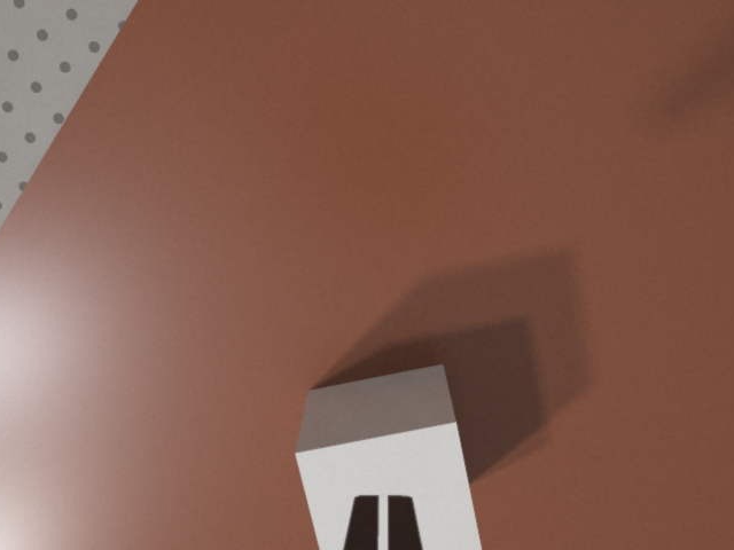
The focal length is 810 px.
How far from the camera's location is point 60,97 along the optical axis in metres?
0.19

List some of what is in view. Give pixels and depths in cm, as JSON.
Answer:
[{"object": "block", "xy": [387, 457], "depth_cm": 17.6}]

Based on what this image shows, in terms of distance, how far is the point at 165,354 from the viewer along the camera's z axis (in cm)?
20.8

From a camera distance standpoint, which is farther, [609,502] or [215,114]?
[609,502]

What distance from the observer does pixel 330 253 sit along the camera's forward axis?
20.1 cm

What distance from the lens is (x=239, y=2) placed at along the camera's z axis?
0.19 metres

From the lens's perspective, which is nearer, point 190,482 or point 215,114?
point 215,114

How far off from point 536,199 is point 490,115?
0.078 feet

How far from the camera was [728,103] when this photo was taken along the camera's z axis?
191 millimetres

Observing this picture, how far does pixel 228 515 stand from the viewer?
219 mm

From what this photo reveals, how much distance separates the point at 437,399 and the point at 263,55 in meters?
0.09

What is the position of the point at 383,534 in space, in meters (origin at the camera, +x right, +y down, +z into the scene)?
(0.004, 0.058, 0.180)

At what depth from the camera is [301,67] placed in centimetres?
19.0

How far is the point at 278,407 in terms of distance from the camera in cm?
21.1

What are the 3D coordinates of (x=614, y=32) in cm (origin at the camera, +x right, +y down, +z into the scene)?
(5.8, -5.6, 18.7)

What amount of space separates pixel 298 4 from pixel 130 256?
0.07 meters

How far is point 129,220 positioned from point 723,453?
0.17 m
